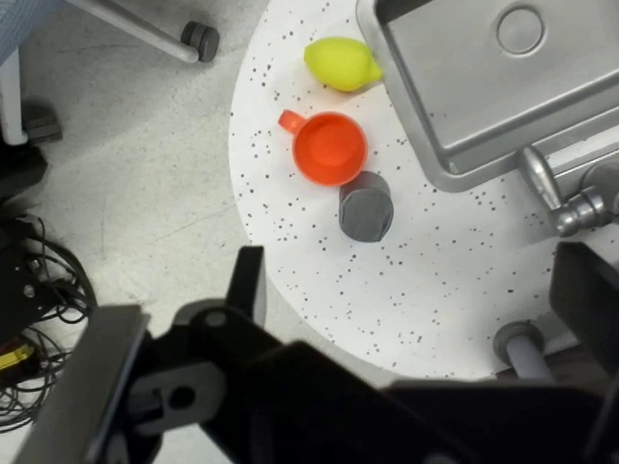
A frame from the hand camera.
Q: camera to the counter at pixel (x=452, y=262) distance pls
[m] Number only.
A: 0.46
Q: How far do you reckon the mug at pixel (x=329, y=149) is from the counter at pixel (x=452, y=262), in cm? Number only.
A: 15
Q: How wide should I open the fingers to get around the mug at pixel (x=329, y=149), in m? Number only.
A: 0.06
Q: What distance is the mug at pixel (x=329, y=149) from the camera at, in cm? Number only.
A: 43
